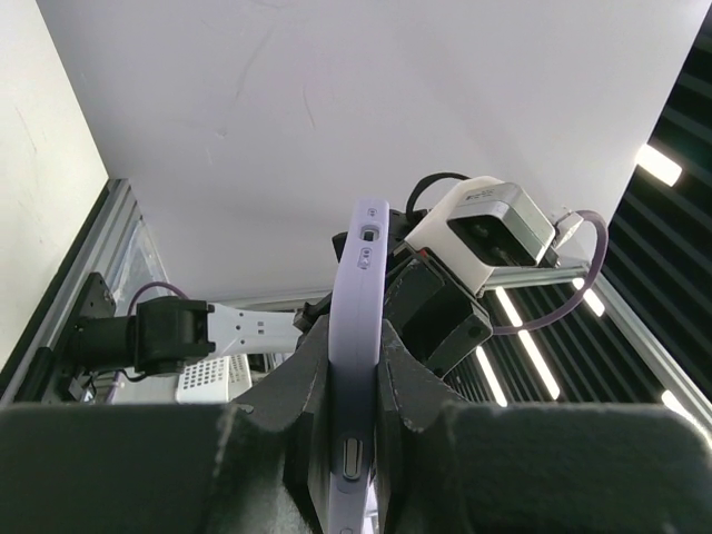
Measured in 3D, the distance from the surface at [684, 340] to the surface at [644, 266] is 0.47 m.
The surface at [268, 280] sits 0.83 m from the camera.
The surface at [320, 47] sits 0.59 m from the camera.
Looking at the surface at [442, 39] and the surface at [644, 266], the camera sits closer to the surface at [442, 39].
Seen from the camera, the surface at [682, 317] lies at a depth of 2.29 m.
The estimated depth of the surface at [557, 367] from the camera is 3.06 m.
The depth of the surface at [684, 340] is 2.32 m.
